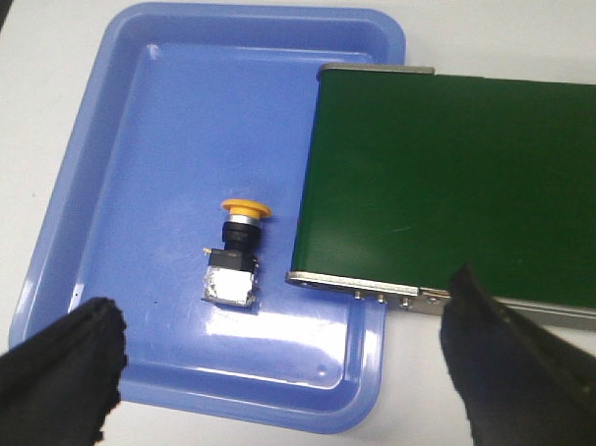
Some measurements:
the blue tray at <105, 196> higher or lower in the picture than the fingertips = higher
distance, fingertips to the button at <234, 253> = 0.230 metres
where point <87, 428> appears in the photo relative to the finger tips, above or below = below
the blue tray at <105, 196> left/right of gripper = left
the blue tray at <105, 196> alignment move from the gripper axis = left by 0.140 metres, down by 0.053 metres
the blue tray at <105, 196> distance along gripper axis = 0.285 metres
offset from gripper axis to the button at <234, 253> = left by 0.030 metres, down by 0.074 metres
